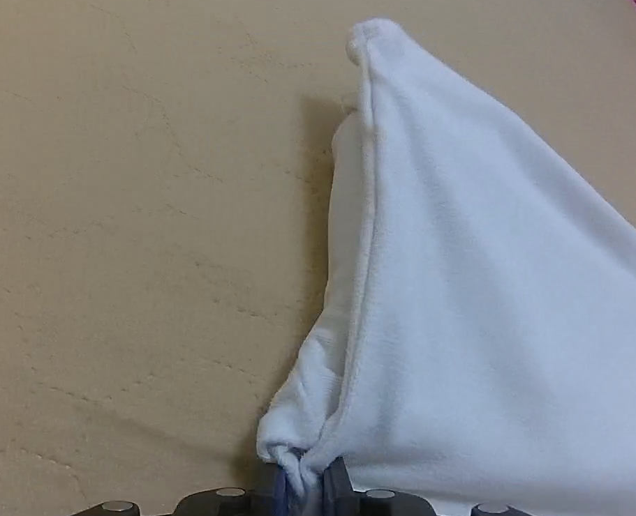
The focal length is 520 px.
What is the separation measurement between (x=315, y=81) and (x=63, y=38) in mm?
137

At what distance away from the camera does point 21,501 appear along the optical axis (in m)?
0.120

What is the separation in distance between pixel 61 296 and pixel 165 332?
1.52 inches

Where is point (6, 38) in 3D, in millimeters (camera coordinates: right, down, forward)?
(-156, -120, 215)

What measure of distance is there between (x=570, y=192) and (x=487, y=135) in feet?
0.188

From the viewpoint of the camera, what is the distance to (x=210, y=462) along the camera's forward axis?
150 mm

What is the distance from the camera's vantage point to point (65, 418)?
0.140 m

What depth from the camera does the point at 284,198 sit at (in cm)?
22.1

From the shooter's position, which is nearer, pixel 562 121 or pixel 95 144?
pixel 95 144

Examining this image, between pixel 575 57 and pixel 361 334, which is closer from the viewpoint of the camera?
pixel 361 334

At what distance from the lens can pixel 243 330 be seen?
0.180m

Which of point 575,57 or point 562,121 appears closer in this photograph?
point 562,121

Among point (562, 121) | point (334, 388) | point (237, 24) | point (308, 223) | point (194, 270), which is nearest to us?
point (334, 388)

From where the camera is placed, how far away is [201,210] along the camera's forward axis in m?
0.201

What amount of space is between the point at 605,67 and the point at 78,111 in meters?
0.648

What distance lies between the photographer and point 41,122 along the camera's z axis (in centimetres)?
19.5

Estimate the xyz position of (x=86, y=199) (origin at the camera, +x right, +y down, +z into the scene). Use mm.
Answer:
(-87, -25, 184)

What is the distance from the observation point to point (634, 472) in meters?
0.191

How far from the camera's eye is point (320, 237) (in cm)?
21.8

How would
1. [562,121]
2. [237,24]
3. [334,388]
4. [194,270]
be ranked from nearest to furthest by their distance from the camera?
[334,388] → [194,270] → [237,24] → [562,121]

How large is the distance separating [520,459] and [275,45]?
247 mm

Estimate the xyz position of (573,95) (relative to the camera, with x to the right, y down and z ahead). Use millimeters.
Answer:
(251, -171, 456)

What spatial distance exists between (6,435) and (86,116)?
13.8 cm
